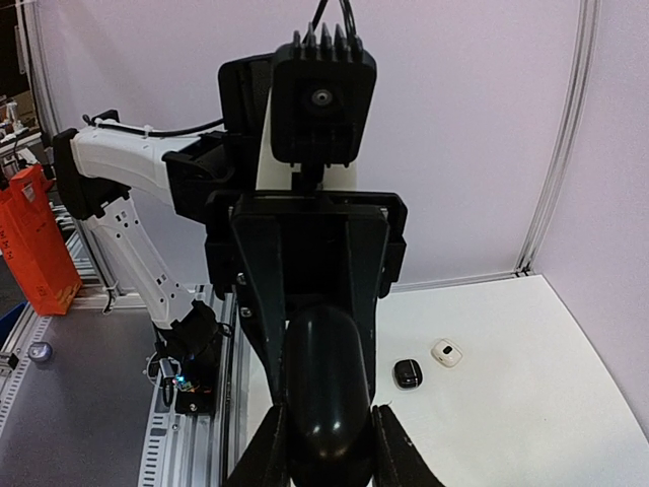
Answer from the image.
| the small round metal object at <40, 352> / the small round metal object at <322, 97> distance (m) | 0.78 |
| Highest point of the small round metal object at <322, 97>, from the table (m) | 0.49 |
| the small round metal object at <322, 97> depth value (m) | 0.11 |
